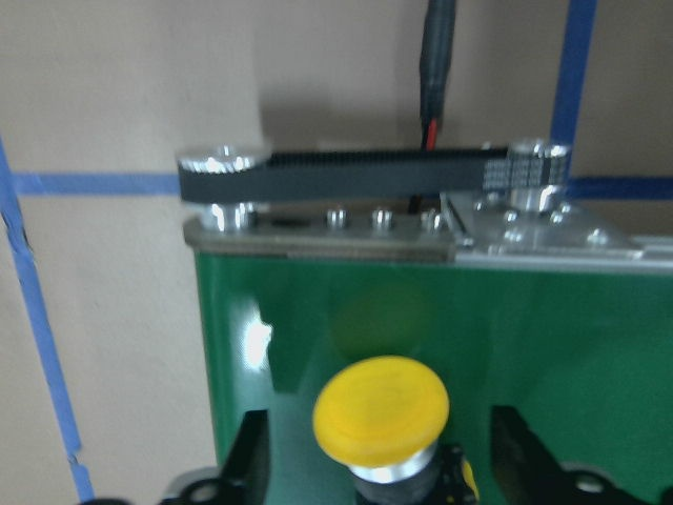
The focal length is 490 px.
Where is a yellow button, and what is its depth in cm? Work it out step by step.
Position in the image: (382, 409)
Edges: (313, 411), (448, 411)
Apparent span = 448 - 313 = 135 px
Real span ≈ 4.2 cm
Depth = focal length * real span / apparent span = 490 * 4.2 / 135 = 15.2 cm
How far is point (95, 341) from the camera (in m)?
0.244
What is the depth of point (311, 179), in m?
0.142
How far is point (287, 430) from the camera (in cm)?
16.6
